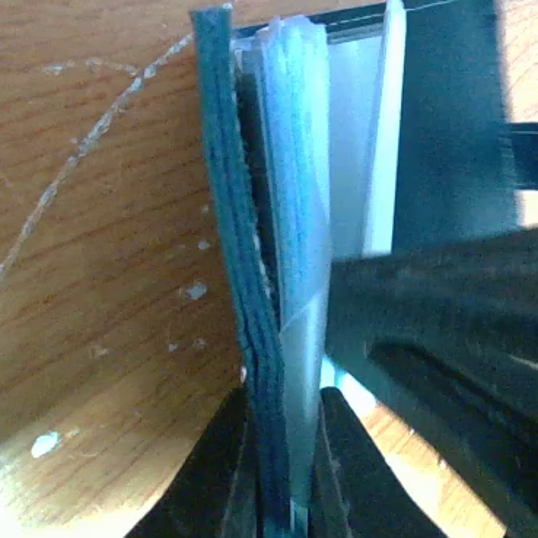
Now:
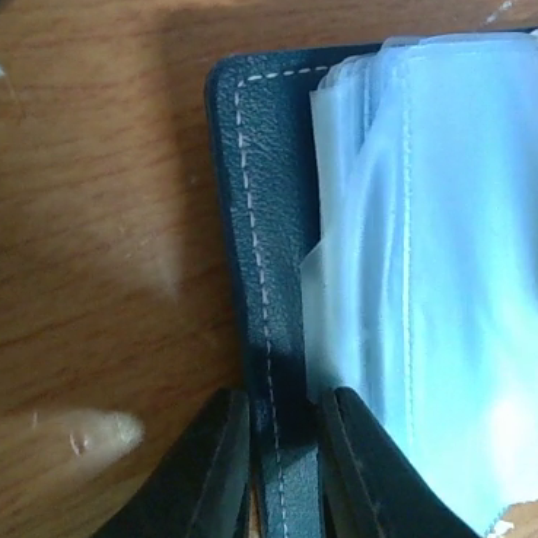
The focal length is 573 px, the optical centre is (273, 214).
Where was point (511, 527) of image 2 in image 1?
hidden
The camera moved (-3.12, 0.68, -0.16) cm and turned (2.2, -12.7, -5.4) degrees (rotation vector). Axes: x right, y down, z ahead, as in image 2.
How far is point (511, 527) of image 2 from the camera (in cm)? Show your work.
In image 1: hidden, so can't triangulate
Estimated depth ≈ 14.8 cm
